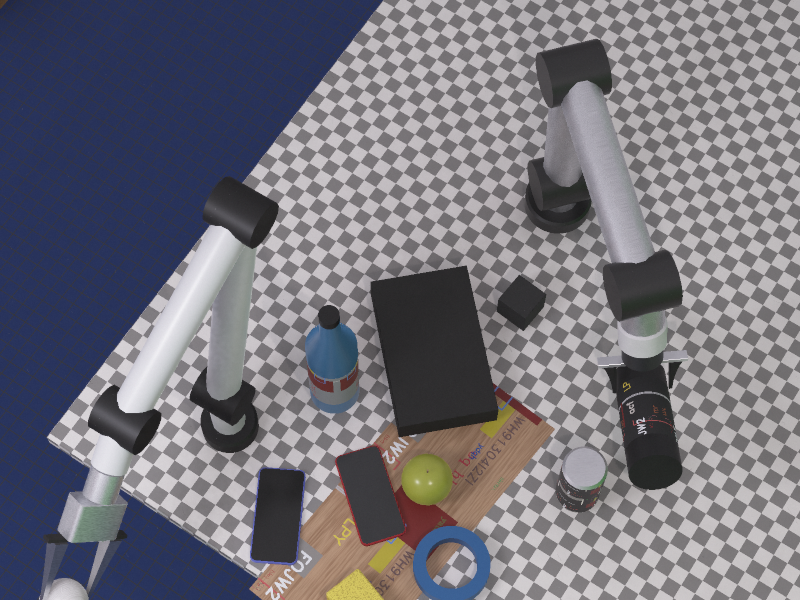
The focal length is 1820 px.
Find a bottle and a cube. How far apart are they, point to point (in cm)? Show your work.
Bottle: pixel (648, 428), depth ≈ 256.5 cm
Cube: pixel (521, 302), depth ≈ 279.2 cm
Gap in the image plane ≈ 24.2 cm
Depth gap = 279.2 − 256.5 = 22.7 cm
Total distance = √(gap in the image plane² + depth gap²) = √(24.2² + 22.7²) = 33.2 cm
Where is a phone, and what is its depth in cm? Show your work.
Position in the image: (277, 516)
Edge pixels: (273, 563), (282, 468)
Size in pixels = √((282 − 273)² + (563 − 468)²) = 95 px
Real size ≈ 14.4 cm
Depth = focal length × real size ÷ size in pixels = 1820 × 14.4 ÷ 95 = 275.9 cm
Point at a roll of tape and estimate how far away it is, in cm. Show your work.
Position in the image: (451, 537)
Edge pixels: (413, 563), (489, 563)
Size in pixels = 489 − 413 = 76 px
Real size ≈ 11.1 cm
Depth = focal length × real size ÷ size in pixels = 1820 × 11.1 ÷ 76 = 265.8 cm
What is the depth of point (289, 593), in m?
2.67
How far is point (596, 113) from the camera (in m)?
2.54
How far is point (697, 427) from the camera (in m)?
2.77
